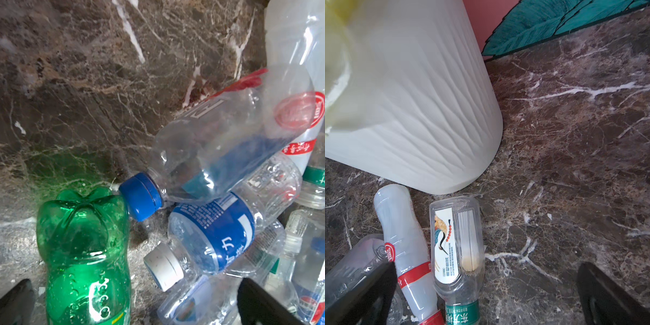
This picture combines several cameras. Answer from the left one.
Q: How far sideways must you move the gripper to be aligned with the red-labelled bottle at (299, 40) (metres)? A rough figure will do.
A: 0.15 metres to the right
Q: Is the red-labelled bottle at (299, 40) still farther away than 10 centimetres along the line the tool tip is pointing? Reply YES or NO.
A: YES
